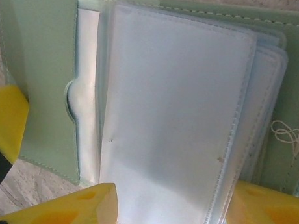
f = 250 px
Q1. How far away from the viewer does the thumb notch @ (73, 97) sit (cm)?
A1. 12.9

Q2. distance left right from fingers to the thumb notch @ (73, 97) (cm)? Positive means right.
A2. -4.9

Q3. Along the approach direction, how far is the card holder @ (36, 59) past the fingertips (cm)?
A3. 6.1

